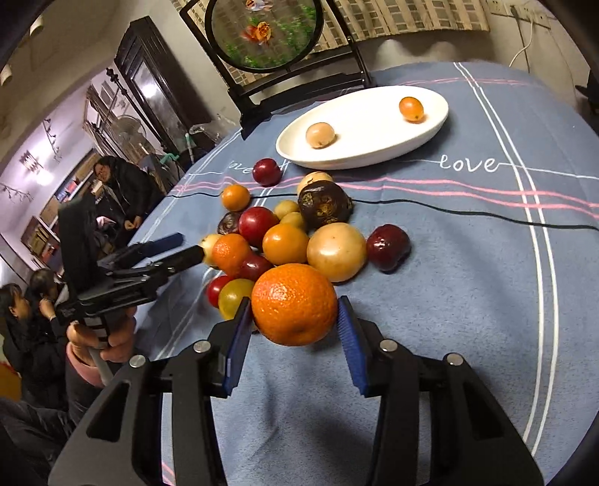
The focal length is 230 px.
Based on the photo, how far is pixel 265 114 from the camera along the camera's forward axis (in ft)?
1.882

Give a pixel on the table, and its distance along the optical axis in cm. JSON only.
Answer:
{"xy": [206, 181], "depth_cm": 44.9}

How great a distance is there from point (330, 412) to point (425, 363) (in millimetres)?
74

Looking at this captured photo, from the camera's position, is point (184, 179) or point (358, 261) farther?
point (184, 179)

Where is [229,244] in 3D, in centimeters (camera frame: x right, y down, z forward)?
(-6.2, 0.0, 20.4)

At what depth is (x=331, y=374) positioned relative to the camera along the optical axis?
0.410 ft

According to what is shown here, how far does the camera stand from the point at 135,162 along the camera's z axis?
6.161 ft

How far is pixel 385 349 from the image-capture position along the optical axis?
0.242 ft

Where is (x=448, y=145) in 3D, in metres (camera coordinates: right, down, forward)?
(0.171, -0.111, 0.201)

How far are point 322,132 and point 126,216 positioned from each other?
199.9 centimetres

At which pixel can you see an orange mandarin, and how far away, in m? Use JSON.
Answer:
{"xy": [294, 303], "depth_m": 0.105}

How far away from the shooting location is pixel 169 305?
0.246 m

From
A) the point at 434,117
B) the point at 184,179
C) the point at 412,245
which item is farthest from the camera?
the point at 184,179

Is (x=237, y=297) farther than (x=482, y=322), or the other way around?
(x=237, y=297)

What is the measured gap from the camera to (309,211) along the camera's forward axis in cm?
20.0

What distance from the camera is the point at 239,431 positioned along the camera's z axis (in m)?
0.117

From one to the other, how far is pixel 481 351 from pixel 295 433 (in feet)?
0.393

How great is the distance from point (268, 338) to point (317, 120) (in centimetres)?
37.5

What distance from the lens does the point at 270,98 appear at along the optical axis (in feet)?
1.703
